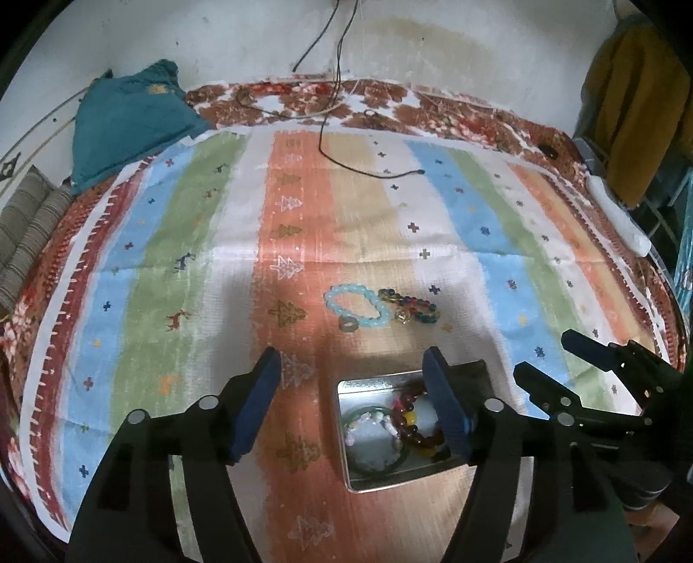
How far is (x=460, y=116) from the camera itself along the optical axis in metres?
0.721

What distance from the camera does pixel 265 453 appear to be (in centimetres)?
19.5

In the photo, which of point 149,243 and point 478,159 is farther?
point 478,159

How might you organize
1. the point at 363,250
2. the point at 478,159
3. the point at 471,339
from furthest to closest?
the point at 478,159 > the point at 363,250 > the point at 471,339

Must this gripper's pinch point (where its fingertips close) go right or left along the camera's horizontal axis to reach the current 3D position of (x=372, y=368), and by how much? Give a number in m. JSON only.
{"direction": "right", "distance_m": 0.023}

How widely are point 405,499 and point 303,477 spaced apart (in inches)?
3.88

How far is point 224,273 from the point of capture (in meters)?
0.302

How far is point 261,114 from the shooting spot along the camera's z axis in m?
0.589

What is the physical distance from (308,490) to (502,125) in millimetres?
1139

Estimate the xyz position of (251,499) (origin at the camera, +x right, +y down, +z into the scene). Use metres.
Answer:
(-0.088, 0.189, 0.166)

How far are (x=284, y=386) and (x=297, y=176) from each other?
13.84 inches

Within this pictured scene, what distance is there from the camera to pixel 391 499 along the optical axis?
0.187 m

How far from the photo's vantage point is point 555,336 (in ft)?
1.039

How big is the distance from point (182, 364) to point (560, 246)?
27.67 inches

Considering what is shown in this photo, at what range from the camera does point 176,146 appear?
1.493ft

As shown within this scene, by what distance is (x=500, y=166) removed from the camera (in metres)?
0.618

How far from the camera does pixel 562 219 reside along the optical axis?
529 millimetres

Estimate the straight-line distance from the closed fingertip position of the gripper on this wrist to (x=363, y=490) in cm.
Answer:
11.0

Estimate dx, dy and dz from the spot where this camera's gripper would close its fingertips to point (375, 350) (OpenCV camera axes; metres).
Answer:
(0.026, 0.035, 0.151)

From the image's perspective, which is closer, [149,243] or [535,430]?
[535,430]

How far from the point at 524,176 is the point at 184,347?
0.881 m

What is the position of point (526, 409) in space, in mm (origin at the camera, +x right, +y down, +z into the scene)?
(211, 149, 245)

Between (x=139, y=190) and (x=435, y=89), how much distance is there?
3.230 ft

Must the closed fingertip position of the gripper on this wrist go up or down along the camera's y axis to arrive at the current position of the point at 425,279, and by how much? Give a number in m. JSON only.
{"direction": "up", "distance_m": 0.043}

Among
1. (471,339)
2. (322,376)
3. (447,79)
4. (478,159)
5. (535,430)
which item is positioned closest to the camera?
(535,430)

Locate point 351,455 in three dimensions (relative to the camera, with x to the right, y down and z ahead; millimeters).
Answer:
(0, 158, 211)

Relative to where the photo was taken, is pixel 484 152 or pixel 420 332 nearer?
pixel 420 332
